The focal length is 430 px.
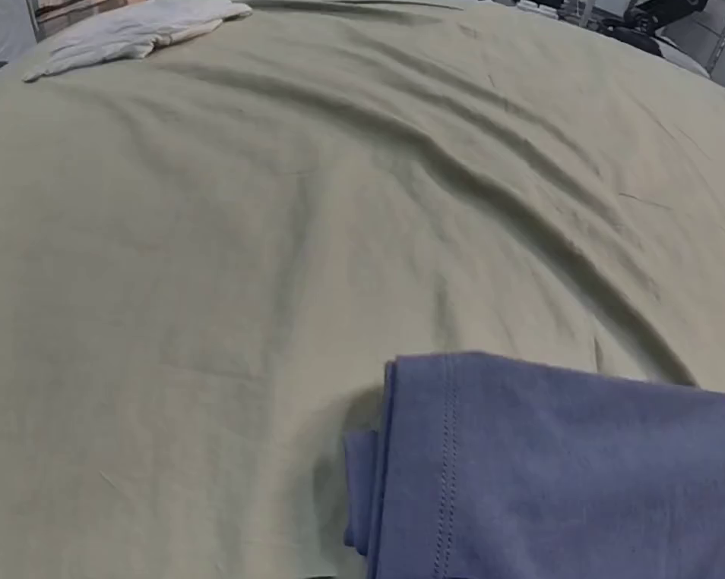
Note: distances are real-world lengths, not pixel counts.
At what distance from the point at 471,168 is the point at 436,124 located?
0.06 meters

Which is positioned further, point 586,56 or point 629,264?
point 586,56

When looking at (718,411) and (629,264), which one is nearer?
(718,411)

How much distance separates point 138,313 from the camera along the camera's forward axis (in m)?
0.18

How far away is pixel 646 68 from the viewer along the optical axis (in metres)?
0.63

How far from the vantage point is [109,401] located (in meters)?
0.15

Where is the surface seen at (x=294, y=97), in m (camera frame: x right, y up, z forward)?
(-0.054, 0.154, 0.325)

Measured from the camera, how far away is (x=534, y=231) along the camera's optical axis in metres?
0.23

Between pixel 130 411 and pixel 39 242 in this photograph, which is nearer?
pixel 130 411

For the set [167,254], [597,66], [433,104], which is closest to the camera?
[167,254]

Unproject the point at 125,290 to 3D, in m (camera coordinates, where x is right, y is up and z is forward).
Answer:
(-0.113, 0.005, 0.190)

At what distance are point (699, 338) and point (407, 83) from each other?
29.8 cm

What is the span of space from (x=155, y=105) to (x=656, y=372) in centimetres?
40.1

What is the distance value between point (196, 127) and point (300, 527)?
0.28m

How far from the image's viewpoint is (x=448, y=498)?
0.12m

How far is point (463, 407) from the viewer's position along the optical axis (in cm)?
14.4

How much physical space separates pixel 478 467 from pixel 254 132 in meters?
0.26

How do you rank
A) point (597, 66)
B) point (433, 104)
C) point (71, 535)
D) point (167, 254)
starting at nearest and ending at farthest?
1. point (71, 535)
2. point (167, 254)
3. point (433, 104)
4. point (597, 66)

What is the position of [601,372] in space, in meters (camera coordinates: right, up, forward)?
(0.104, -0.032, 0.166)

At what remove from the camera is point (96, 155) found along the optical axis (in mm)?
279

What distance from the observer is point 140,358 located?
165 mm

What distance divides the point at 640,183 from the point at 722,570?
277mm

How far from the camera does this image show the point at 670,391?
0.15m
